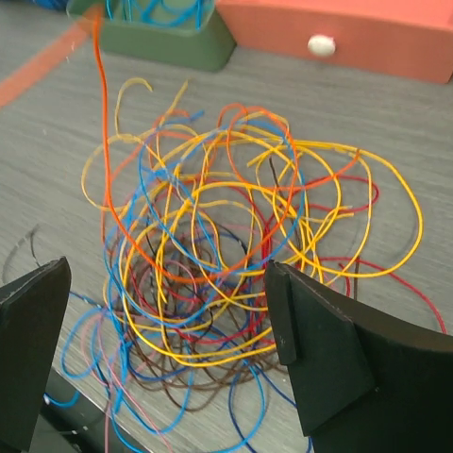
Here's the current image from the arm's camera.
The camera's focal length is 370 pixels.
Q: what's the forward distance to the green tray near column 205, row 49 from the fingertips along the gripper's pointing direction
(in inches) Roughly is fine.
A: 10 inches
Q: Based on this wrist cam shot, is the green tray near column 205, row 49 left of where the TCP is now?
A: nope
